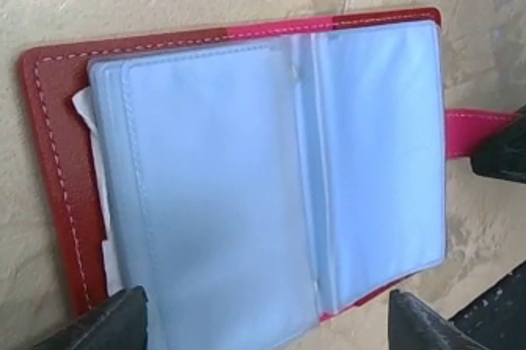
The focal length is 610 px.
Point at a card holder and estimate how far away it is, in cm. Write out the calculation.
Position in the image: (273, 167)
Opposite edges: (261, 41), (302, 332)
Size in the image = sqrt((302 - 261)**2 + (332 - 41)**2) = 294 px
Real size ~ 9.1 cm
Depth = focal length * real size / size in the image = 610 * 9.1 / 294 = 18.9 cm
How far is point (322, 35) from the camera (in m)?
0.19
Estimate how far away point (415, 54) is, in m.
0.22
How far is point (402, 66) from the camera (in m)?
0.21
